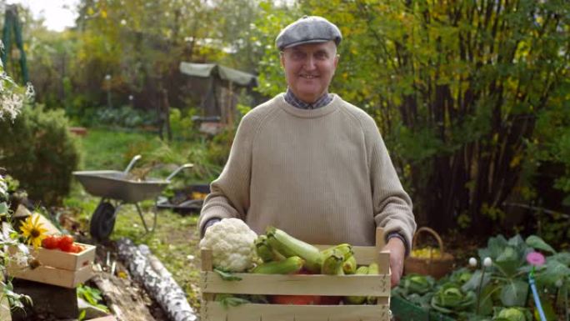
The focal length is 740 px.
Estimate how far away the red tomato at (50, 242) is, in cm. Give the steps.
Edge pixels: (41, 242), (58, 242)
Actual size ≈ 10.6 cm
Apparent size = 58 - 41 = 17 px
Distance = focal length · actual size / apparent size = 740 · 10.6 / 17 = 461.4 cm
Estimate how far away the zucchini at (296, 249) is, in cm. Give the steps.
Edge pixels: (269, 231), (322, 261)
Actual size ≈ 18.0 cm
Apparent size = √((322 - 269)² + (261 - 231)²) = 61 px
Distance = focal length · actual size / apparent size = 740 · 18.0 / 61 = 218.4 cm
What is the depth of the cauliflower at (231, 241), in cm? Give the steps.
Edge pixels: (198, 246), (255, 246)
Actual size ≈ 16.9 cm
Apparent size = 255 - 198 = 57 px
Distance = focal length · actual size / apparent size = 740 · 16.9 / 57 = 219.4 cm
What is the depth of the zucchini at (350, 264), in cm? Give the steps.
Edge pixels: (350, 255), (350, 274)
Actual size ≈ 5.5 cm
Apparent size = 274 - 255 = 19 px
Distance = focal length · actual size / apparent size = 740 · 5.5 / 19 = 214.2 cm
